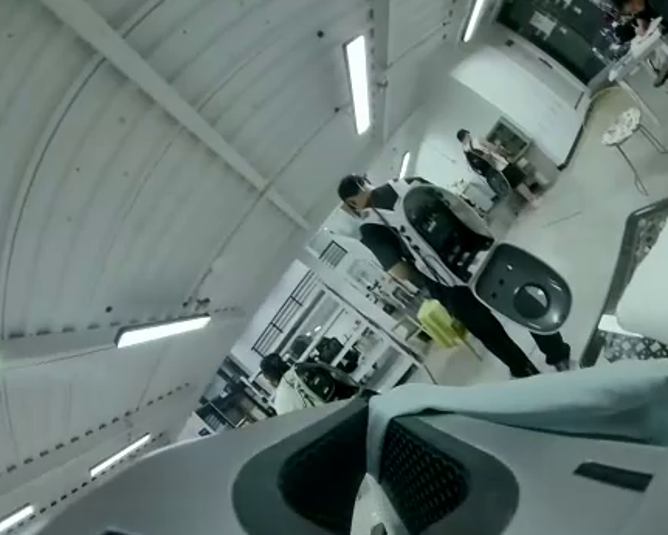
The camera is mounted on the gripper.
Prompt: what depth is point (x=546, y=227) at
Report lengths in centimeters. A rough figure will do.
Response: 213 cm

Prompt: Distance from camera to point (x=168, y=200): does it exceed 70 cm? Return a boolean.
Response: true

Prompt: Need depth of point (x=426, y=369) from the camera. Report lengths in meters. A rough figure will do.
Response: 2.71 m

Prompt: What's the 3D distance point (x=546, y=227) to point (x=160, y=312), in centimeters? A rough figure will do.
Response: 460 cm

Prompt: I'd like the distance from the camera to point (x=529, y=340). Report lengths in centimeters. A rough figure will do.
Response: 139 cm

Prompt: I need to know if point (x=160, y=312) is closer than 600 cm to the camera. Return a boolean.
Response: true

